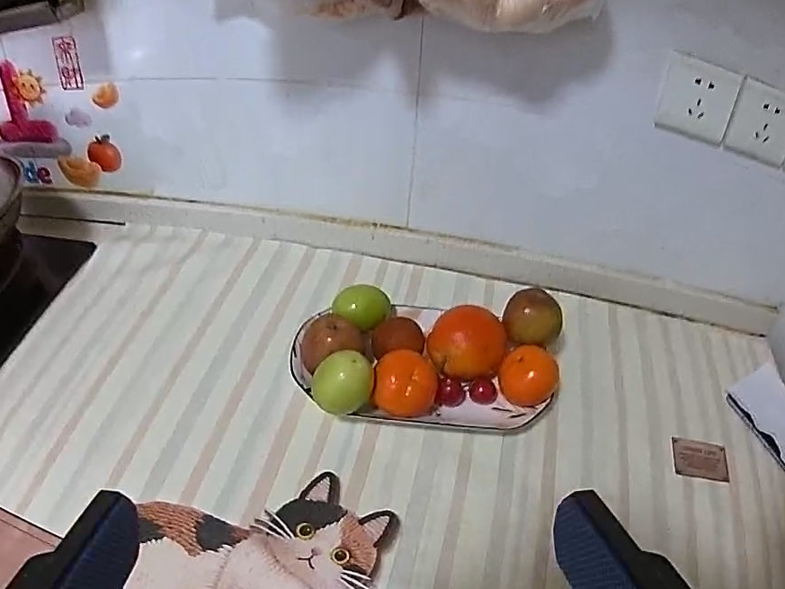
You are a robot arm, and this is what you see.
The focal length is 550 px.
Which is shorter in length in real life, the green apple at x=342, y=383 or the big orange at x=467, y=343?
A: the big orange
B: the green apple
B
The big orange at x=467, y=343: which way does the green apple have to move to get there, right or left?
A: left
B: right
B
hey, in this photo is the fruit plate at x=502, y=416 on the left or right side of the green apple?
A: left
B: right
B
